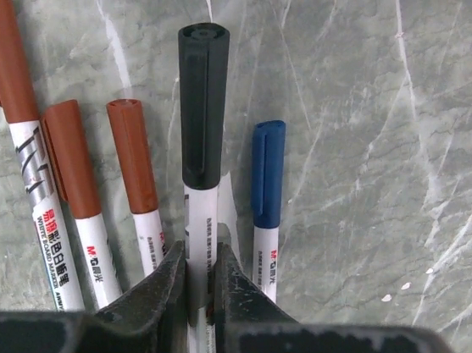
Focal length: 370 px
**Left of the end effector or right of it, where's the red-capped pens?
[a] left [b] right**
[a]

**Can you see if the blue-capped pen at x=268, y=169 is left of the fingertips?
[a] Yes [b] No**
[b]

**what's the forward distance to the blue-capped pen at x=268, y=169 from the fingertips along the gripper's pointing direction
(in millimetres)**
18 millimeters

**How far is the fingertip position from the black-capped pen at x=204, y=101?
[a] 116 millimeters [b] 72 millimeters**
[b]

